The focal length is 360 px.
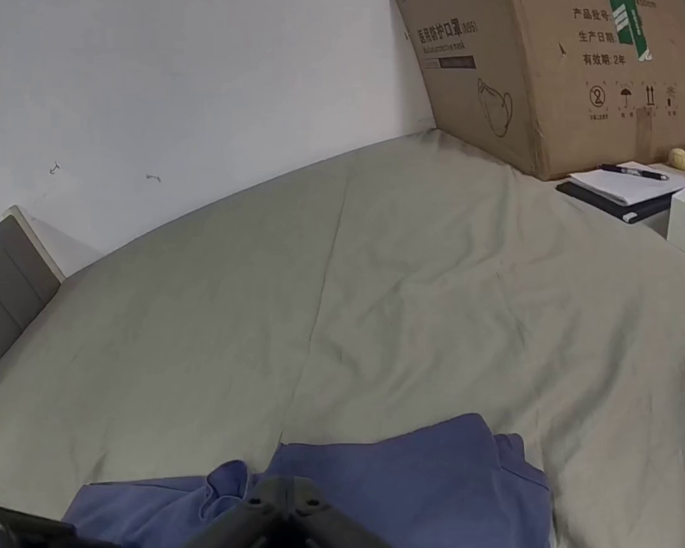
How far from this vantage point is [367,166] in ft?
2.922

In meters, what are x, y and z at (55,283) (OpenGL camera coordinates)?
(-1.095, 0.006, -1.079)

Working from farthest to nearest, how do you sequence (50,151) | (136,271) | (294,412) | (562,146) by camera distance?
(50,151)
(136,271)
(562,146)
(294,412)

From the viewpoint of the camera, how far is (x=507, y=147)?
26.77 inches

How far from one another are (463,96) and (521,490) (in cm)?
84.8

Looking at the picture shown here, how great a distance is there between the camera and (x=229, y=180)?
3.643 ft

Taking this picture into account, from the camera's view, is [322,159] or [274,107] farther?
[322,159]

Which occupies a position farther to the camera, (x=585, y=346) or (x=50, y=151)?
(x=50, y=151)

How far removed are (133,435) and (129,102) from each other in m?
1.046

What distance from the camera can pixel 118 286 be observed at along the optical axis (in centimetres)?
77.0

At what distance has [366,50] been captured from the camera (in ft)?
3.187

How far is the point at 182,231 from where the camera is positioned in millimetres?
949

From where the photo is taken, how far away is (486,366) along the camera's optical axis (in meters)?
0.296

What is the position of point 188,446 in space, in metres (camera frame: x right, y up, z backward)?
(-0.148, -0.168, -0.298)

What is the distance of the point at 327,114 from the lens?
1.054 meters

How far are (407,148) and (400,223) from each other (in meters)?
0.464

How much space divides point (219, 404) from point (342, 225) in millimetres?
378

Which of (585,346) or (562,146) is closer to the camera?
(585,346)

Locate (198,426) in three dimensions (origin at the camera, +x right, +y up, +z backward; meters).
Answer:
(-0.145, -0.154, -0.320)

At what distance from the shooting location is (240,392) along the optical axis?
34.8cm

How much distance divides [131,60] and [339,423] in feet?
3.850

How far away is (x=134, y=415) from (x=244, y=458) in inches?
7.26

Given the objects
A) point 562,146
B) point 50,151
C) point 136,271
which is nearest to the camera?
point 562,146
